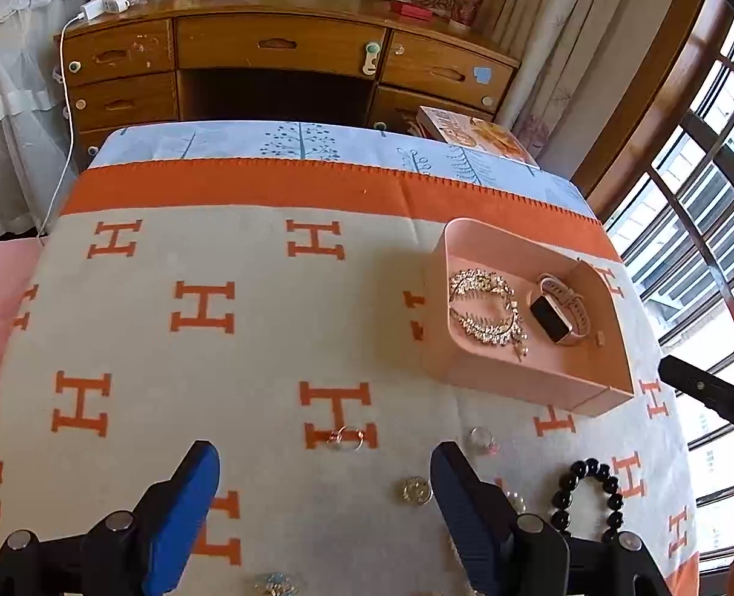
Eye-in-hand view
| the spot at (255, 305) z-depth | 25.5 centimetres |
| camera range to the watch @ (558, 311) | 29.2 centimetres |
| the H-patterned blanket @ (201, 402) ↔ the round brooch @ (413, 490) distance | 14.2 centimetres |
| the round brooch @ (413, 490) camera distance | 20.3 centimetres |
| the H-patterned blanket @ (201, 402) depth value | 20.6 centimetres |
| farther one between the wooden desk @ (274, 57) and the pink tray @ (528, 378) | the wooden desk |
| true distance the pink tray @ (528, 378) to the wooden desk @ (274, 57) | 87.7 centimetres |
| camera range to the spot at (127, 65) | 65.4 centimetres |
